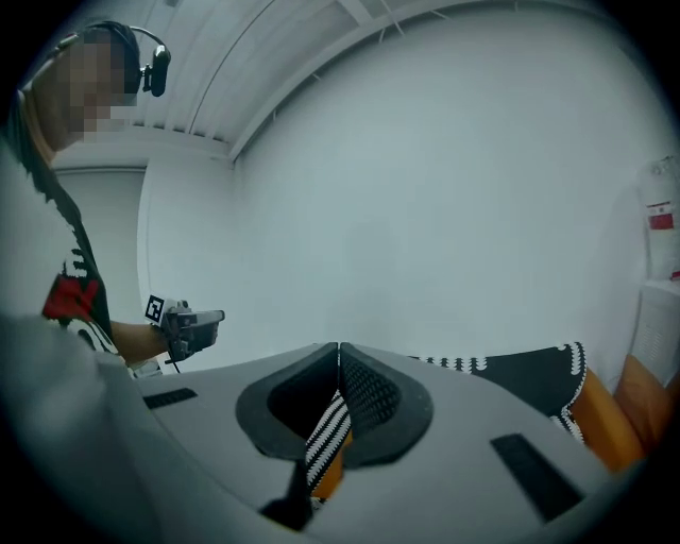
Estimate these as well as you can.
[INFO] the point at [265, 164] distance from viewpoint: 116.3cm
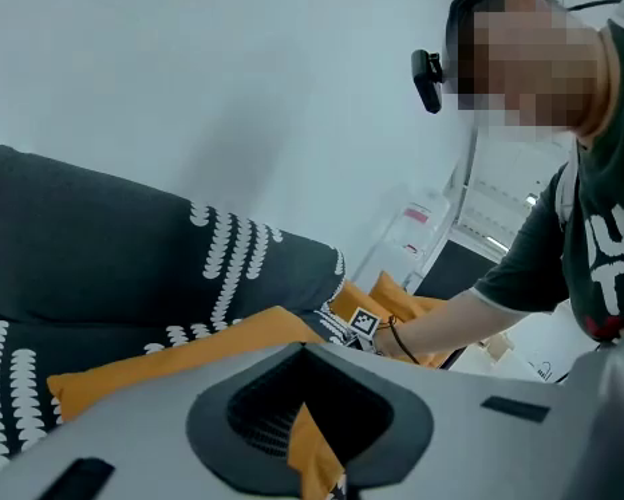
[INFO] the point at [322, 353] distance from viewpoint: 9.8cm
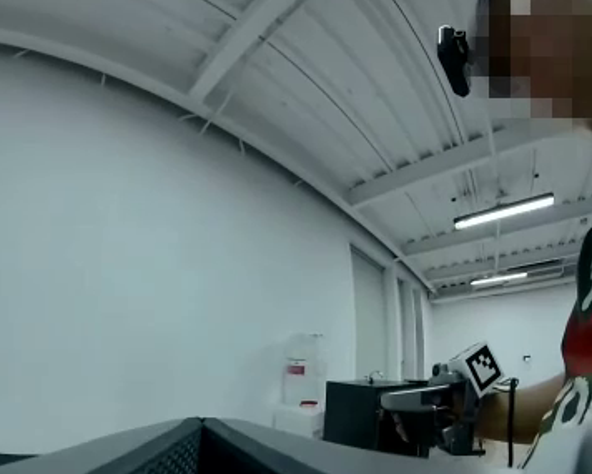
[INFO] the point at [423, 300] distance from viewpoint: 497.6cm
